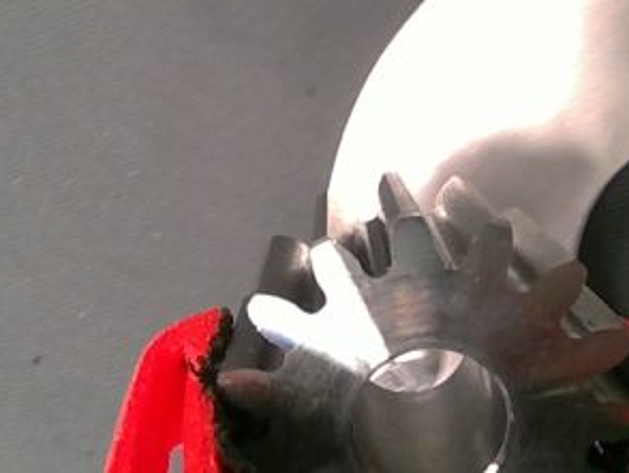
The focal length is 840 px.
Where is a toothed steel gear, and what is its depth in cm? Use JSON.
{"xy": [441, 405], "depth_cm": 8.5}
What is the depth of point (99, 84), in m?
0.16
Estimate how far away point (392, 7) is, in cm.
14.6
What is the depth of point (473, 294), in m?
0.08
